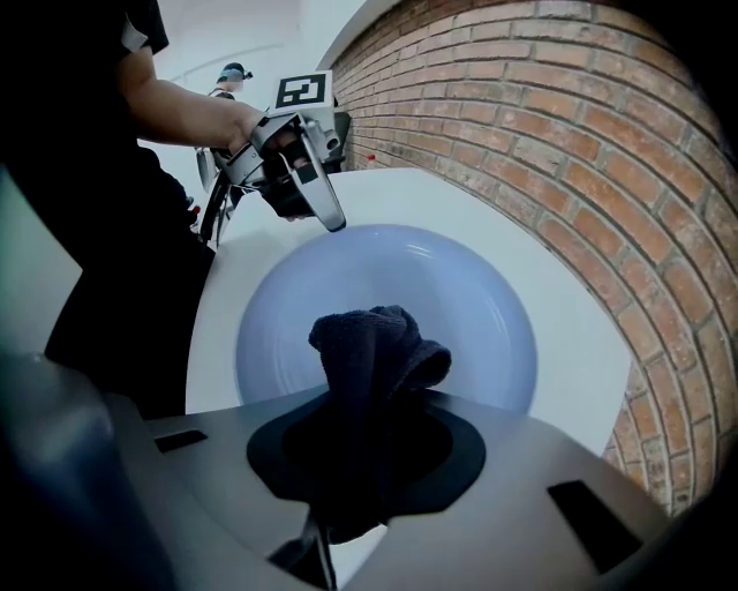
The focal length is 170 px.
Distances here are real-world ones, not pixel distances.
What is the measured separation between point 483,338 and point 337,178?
53.0cm

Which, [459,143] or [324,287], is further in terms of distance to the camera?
[459,143]

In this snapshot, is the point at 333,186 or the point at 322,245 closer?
the point at 322,245

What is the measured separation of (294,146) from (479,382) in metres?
0.281

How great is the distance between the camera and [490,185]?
0.332m

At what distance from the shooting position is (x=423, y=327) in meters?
0.162

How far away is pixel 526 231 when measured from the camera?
0.291 metres

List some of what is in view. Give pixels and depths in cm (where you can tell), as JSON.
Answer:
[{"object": "plate", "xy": [490, 306], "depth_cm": 15.3}, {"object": "cloth", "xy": [375, 348]}]

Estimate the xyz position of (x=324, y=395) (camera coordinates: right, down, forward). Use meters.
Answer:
(-0.023, 0.052, 0.082)

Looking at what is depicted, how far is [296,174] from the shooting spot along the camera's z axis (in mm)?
154

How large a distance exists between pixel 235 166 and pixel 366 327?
0.226 m

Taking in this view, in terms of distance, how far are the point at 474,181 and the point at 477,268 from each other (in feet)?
1.200

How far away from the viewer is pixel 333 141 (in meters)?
0.183

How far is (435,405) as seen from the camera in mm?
74

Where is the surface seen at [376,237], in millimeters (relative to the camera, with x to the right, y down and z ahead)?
(10, -73, 213)

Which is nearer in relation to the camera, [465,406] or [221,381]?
[465,406]

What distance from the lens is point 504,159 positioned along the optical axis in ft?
0.889

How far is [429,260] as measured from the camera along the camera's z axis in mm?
201
